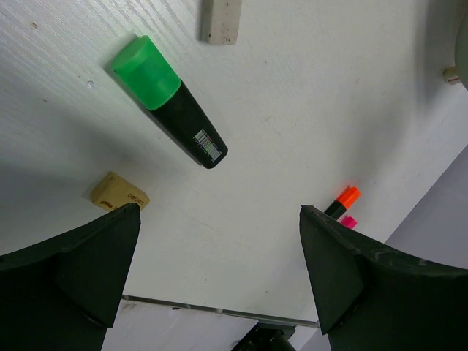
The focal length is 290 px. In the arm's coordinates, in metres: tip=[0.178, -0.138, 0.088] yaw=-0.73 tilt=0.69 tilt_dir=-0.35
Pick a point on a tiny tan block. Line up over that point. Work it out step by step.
Tiny tan block: pixel (114, 191)
Going straight down, the gripper lands at: (153, 149)
Error right in the picture: about -0.034 m
Error up in the picture: about -0.014 m
Picture right, in the arm's axes = (cos(yaw), sin(yaw)) = (cos(-0.73), sin(-0.73)) = (0.745, -0.667)
Picture up, in the arm's axes = (-sin(yaw), cos(yaw)) = (0.667, 0.745)
Move = error right * picture right + error up * picture up = -0.034 * (0.745, -0.667) + (-0.014) * (0.667, 0.745) = (-0.035, 0.012) m
New position = tip + move = (0.178, -0.138) + (-0.035, 0.012) = (0.143, -0.126) m
Length of the move = sqrt((-0.035)^2 + 0.012^2) = 0.037 m
Lined up to begin with (within 0.02 m)? 0.037 >= 0.02, so no
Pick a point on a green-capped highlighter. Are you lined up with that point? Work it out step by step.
Green-capped highlighter: pixel (140, 65)
Going straight down, the gripper lands at: (153, 149)
Error right in the picture: about -0.004 m
Error up in the picture: about 0.060 m
Picture right, in the arm's axes = (cos(yaw), sin(yaw)) = (cos(-0.73), sin(-0.73)) = (0.745, -0.667)
Picture up, in the arm's axes = (-sin(yaw), cos(yaw)) = (0.667, 0.745)
Move = error right * picture right + error up * picture up = -0.004 * (0.745, -0.667) + 0.060 * (0.667, 0.745) = (0.037, 0.047) m
New position = tip + move = (0.178, -0.138) + (0.037, 0.047) = (0.215, -0.091) m
Length of the move = sqrt(0.037^2 + 0.047^2) = 0.060 m
Lined up (within 0.02 m)? 0.060 >= 0.02, so no
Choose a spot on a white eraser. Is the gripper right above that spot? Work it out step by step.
White eraser: pixel (221, 14)
Going straight down, the gripper lands at: (153, 149)
Error right in the picture: about 0.050 m
Error up in the picture: about 0.080 m
Picture right, in the arm's axes = (cos(yaw), sin(yaw)) = (cos(-0.73), sin(-0.73)) = (0.745, -0.667)
Picture up, in the arm's axes = (-sin(yaw), cos(yaw)) = (0.667, 0.745)
Move = error right * picture right + error up * picture up = 0.050 * (0.745, -0.667) + 0.080 * (0.667, 0.745) = (0.091, 0.026) m
New position = tip + move = (0.178, -0.138) + (0.091, 0.026) = (0.269, -0.112) m
Length of the move = sqrt(0.091^2 + 0.026^2) = 0.095 m
Lined up (within 0.02 m)? 0.095 >= 0.02, so no
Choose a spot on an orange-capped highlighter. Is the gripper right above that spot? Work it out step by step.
Orange-capped highlighter: pixel (352, 193)
Going straight down, the gripper lands at: (153, 149)
Error right in the picture: about 0.272 m
Error up in the picture: about -0.163 m
Picture right, in the arm's axes = (cos(yaw), sin(yaw)) = (cos(-0.73), sin(-0.73)) = (0.745, -0.667)
Picture up, in the arm's axes = (-sin(yaw), cos(yaw)) = (0.667, 0.745)
Move = error right * picture right + error up * picture up = 0.272 * (0.745, -0.667) + (-0.163) * (0.667, 0.745) = (0.094, -0.303) m
New position = tip + move = (0.178, -0.138) + (0.094, -0.303) = (0.272, -0.441) m
Length of the move = sqrt(0.094^2 + (-0.303)^2) = 0.317 m
Lined up (within 0.02 m)? 0.317 >= 0.02, so no
